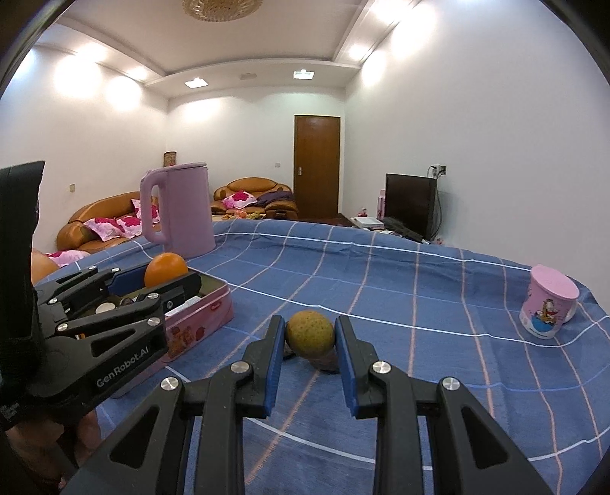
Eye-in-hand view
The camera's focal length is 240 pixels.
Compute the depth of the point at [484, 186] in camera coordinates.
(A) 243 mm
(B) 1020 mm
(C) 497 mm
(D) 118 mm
B
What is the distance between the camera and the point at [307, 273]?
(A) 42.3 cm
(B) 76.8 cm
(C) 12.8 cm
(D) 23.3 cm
A
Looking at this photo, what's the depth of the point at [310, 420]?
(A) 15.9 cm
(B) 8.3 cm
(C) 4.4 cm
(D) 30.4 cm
A
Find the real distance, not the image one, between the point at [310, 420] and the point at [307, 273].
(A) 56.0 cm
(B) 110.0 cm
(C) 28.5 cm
C
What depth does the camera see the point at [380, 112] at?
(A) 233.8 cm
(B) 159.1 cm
A
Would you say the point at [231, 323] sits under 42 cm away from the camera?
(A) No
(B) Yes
B
